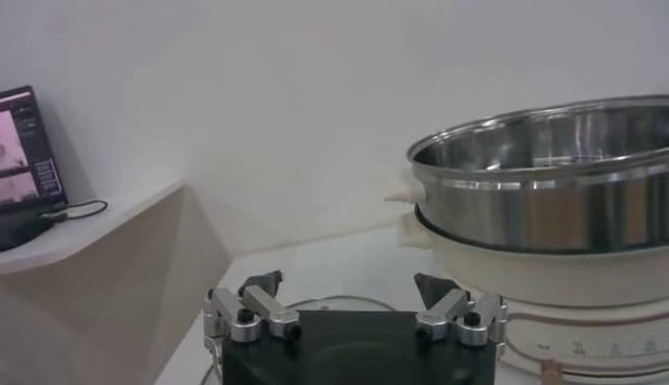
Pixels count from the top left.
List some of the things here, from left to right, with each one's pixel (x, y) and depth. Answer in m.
1. black laptop: [30, 183], 0.724 m
2. stainless steel steamer pot: [587, 176], 0.251 m
3. white electric cooker: [604, 320], 0.288 m

